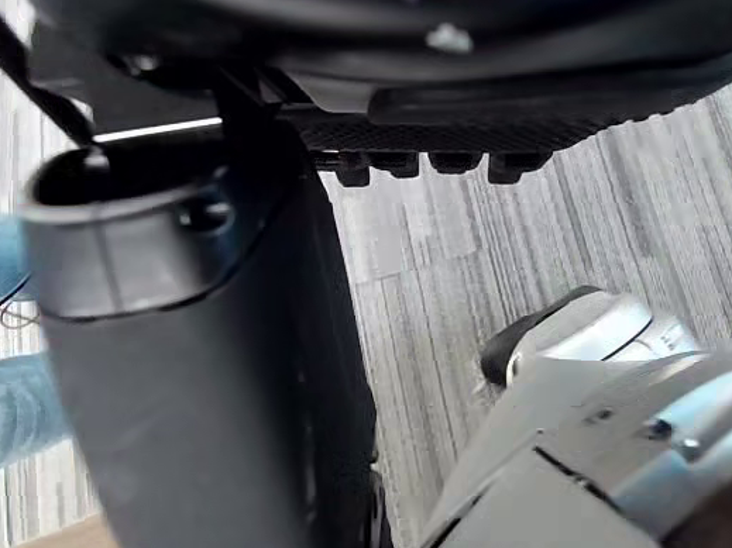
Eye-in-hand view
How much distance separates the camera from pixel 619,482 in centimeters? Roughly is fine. 8 centimetres
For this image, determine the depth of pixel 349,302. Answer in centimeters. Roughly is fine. 7 centimetres
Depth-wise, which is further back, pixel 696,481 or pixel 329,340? pixel 696,481
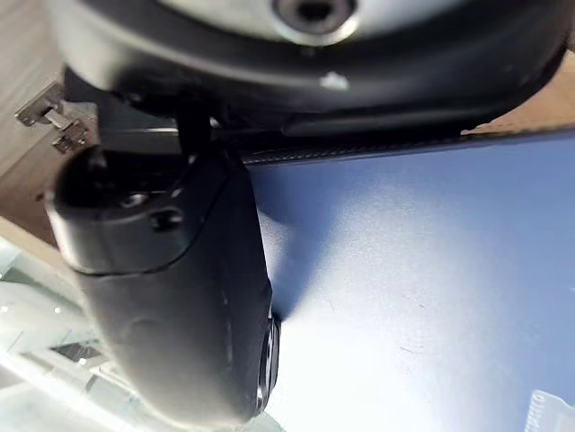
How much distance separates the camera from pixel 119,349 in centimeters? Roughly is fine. 5 centimetres
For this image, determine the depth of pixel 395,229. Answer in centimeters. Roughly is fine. 6 centimetres
